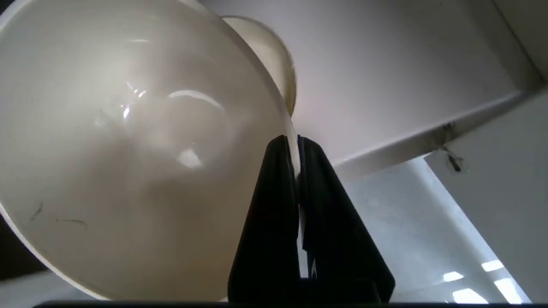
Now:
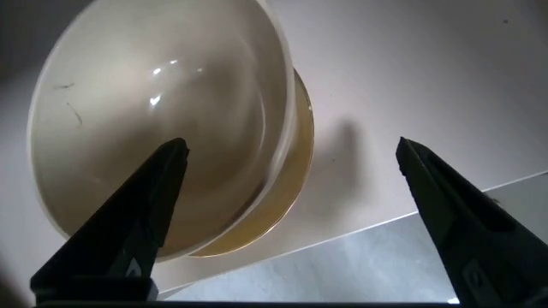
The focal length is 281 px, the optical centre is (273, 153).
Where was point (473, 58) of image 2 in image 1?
[416, 32]
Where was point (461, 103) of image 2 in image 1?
[408, 67]
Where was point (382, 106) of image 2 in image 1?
[348, 71]
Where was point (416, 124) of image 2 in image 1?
[374, 84]
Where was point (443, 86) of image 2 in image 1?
[394, 54]
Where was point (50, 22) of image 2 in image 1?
hidden
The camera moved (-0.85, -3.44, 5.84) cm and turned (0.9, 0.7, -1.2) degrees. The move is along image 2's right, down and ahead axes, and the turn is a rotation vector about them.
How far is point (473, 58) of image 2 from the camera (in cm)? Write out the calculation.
In image 1: (416, 32)
Lens distortion: small
Without the rotation = (416, 32) rotated by (-0.9, -0.7, 1.2) degrees = (413, 41)
Shift in x = 413 - 473 = -60 px
Pixels from centre = 413 - 273 = 140 px
Depth = (focal length × move right - pixels from centre × move ahead) / shift = (281 × (-0.85) - 140 × 5.84) / (-60) = (-238.85 - 817.6) / (-60) = -1056.45 / (-60) = 17.6 cm
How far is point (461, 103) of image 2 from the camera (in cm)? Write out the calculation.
In image 1: (408, 67)
Lens distortion: small
Without the rotation = (408, 67) rotated by (-0.9, -0.7, 1.2) degrees = (405, 75)
Shift in x = 405 - 461 = -56 px
Pixels from centre = 405 - 273 = 132 px
Depth = (focal length × move right - pixels from centre × move ahead) / shift = (281 × (-0.85) - 132 × 5.84) / (-56) = (-238.85 - 770.88) / (-56) = -1009.73 / (-56) = 18.0 cm
